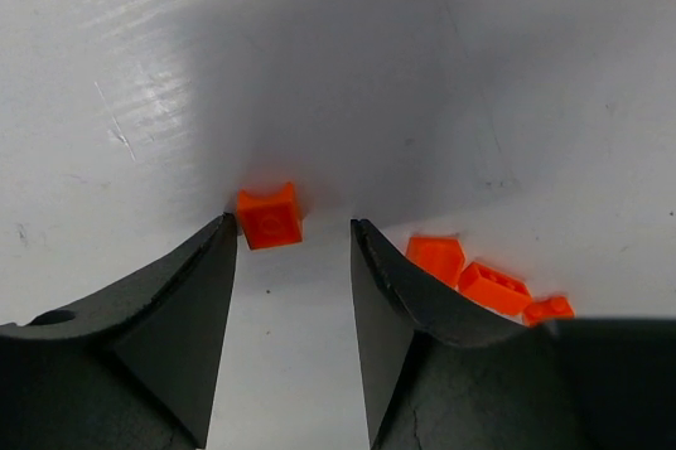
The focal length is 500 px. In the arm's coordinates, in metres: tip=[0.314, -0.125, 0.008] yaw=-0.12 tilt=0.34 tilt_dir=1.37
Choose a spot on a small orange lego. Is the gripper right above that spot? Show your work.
Small orange lego: pixel (269, 216)
Going straight down, the gripper lands at: (291, 225)
Gap right in the picture ~ -0.007 m
Gap up in the picture ~ 0.007 m
Picture right, in the arm's axes = (cos(yaw), sin(yaw)) = (cos(-0.12), sin(-0.12)) = (0.993, -0.120)
Picture up, in the arm's axes = (-sin(yaw), cos(yaw)) = (0.120, 0.993)
Move = gap right * picture right + gap up * picture up = -0.007 * (0.993, -0.120) + 0.007 * (0.120, 0.993) = (-0.006, 0.008) m
Goal = tip + move = (0.314, -0.125) + (-0.006, 0.008) = (0.308, -0.117) m
Distance to move = sqrt((-0.006)**2 + 0.008**2) = 0.010 m
Lined up (within 0.02 m)? 0.010 < 0.02, so yes
